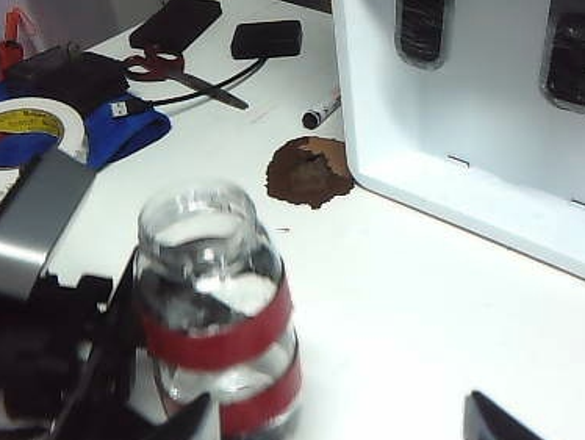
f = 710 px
> Tell me: the spot at (502, 381) or the spot at (251, 321), which is nearer the camera? Tell me briefly.
The spot at (251, 321), it seems.
> Who is nearer to the camera, the spot at (93, 57) or the spot at (24, 302)? Answer in a sentence.
The spot at (24, 302) is nearer the lens.
> is the camera less than 0.8 m away from the spot at (534, 19)
yes
> So is the spot at (537, 72) further from the camera than 0.25 m, would you say?
yes
> Guess how far the spot at (28, 260) is from the lens. Give it in meters. Tell me briefly.
Depth: 0.29 m.
> So how far is the spot at (502, 381) from the spot at (93, 57), in meters? Answer in a sentence.
That's roughly 0.49 m.
